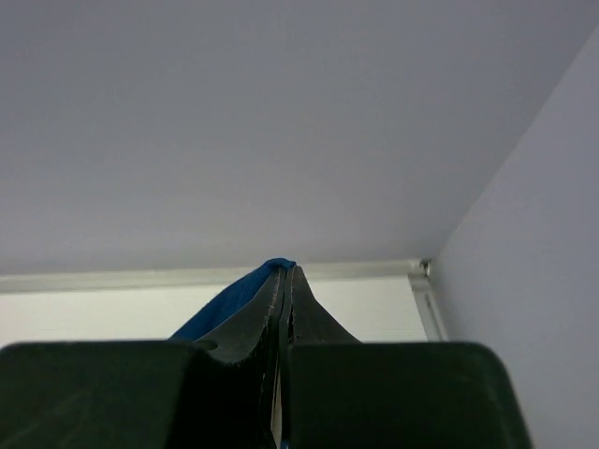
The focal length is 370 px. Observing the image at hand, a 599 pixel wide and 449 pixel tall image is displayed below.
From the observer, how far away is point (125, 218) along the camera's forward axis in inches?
21.62

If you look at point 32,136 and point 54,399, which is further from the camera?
point 32,136

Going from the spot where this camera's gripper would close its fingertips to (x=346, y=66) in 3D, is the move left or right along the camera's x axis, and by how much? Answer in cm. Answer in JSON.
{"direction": "right", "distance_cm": 5.3}

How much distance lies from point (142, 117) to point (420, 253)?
55.1 cm

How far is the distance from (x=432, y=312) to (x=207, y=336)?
69.5 centimetres

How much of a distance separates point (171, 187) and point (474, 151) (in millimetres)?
425

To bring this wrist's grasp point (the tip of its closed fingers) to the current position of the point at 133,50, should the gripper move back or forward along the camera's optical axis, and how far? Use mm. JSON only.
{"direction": "forward", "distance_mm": 204}

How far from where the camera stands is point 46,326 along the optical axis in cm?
60.1

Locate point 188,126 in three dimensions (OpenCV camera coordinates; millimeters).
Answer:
(-132, -118, 431)

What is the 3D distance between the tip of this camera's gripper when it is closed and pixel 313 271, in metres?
0.575

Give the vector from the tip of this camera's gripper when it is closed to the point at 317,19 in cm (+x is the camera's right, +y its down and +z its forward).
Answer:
(2.1, -21.7, 20.0)

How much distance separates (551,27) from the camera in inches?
14.94

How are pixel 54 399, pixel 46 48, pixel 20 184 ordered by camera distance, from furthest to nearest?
pixel 20 184 → pixel 46 48 → pixel 54 399

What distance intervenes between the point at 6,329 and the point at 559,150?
83.7cm

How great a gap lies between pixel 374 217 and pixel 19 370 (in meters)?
0.607

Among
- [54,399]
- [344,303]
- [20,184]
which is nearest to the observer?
[54,399]

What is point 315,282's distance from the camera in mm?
712

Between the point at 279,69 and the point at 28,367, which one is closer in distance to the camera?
the point at 28,367

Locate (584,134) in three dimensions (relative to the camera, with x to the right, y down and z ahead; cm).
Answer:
(30.7, -10.1, 39.6)

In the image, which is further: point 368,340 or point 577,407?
point 368,340

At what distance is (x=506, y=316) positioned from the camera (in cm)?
53.6

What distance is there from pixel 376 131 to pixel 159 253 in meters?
0.413

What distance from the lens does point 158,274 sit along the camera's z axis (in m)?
0.677

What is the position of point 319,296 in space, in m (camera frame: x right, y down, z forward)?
(0.034, 0.129, 0.693)

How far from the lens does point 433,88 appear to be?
0.424 meters

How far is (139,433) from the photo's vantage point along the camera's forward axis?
1.16 inches

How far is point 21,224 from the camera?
1.753ft
